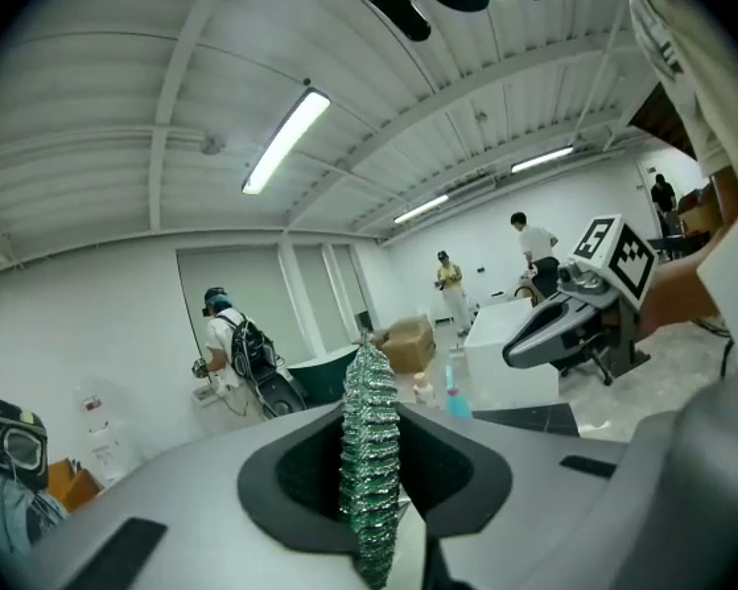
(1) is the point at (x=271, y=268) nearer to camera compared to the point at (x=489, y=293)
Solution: yes
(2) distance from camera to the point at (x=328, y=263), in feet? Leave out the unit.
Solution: 12.7
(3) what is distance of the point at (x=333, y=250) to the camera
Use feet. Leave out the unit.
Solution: 13.5
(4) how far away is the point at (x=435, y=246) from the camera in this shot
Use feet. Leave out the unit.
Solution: 15.4
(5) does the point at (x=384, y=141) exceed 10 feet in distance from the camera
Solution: no
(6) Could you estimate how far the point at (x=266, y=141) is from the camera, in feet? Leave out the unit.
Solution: 4.9
